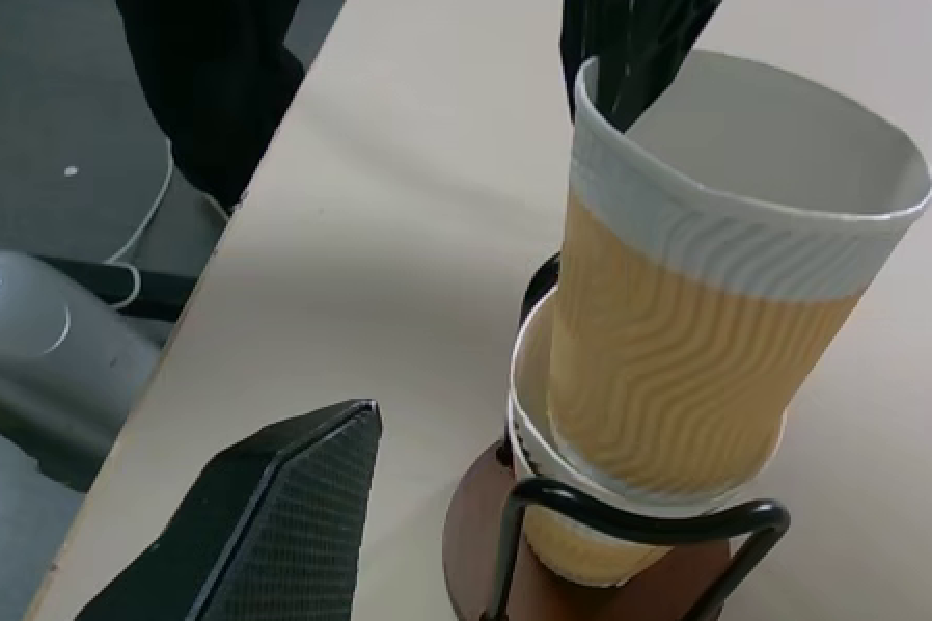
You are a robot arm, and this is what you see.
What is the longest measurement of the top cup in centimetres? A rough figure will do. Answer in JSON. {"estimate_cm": 10}
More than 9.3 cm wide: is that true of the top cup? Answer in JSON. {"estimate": false}
